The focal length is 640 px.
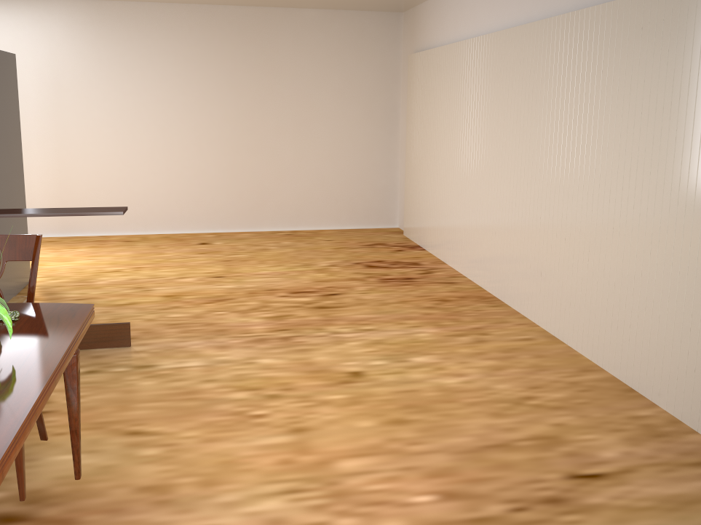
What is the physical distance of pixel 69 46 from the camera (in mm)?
6417

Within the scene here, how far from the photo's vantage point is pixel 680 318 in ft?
9.69

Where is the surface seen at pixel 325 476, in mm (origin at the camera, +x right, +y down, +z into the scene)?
(-95, 811, 2514)

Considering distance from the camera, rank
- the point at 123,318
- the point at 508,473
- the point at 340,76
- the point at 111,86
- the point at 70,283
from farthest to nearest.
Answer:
the point at 340,76, the point at 111,86, the point at 70,283, the point at 123,318, the point at 508,473

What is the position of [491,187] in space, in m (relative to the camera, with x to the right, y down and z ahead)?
(1.06, -0.56, 4.83)

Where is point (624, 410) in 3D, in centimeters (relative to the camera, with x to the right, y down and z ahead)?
(128, 69, 309)

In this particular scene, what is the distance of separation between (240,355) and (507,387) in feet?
4.77

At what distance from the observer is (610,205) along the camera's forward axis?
11.2 feet

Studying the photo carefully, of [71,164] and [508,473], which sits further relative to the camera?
[71,164]

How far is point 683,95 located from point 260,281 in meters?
3.34

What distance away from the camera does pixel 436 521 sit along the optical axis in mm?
2266

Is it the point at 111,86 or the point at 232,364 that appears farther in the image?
the point at 111,86

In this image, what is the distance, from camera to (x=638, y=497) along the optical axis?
2423 millimetres

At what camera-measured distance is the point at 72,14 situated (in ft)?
20.8

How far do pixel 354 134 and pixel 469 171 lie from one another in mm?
2322

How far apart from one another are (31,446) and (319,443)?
1.18m

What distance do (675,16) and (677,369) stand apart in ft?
5.25

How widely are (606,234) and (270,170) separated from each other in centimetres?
441

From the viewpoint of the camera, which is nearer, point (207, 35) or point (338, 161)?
point (207, 35)

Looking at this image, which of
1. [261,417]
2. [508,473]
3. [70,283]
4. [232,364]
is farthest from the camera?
[70,283]

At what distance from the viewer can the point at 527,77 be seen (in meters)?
4.20

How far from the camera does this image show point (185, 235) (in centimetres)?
693

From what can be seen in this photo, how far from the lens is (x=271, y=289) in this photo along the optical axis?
4.98m
